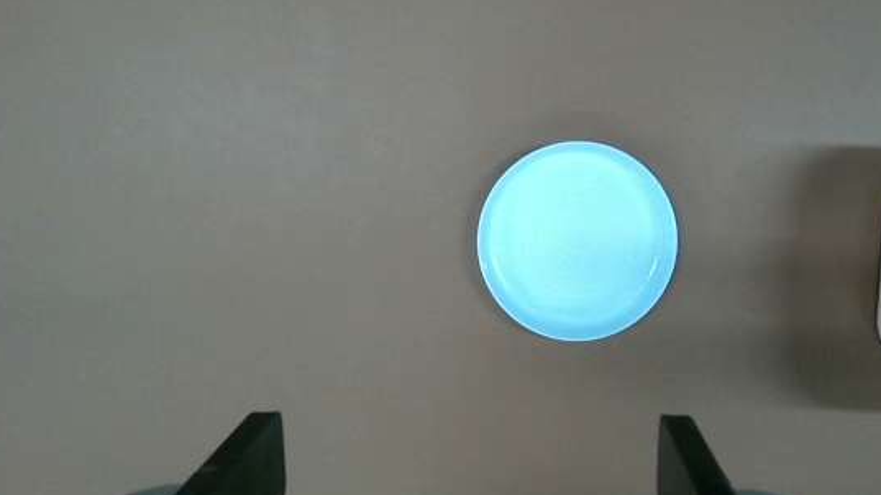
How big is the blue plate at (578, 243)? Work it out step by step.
Physical span ~ 18.8 cm
Edge pixels: (506, 170), (648, 312)
Apparent span = sqrt((648 - 506)**2 + (312 - 170)**2) = 201 px
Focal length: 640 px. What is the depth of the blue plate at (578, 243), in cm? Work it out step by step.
Distance = focal length * physical span / apparent span = 640 * 18.8 / 201 = 59.9 cm
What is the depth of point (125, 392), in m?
0.60
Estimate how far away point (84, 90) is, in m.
0.59
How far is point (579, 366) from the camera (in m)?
0.61
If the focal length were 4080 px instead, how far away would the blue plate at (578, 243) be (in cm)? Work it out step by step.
Distance = focal length * physical span / apparent span = 4080 * 18.8 / 201 = 381.6 cm
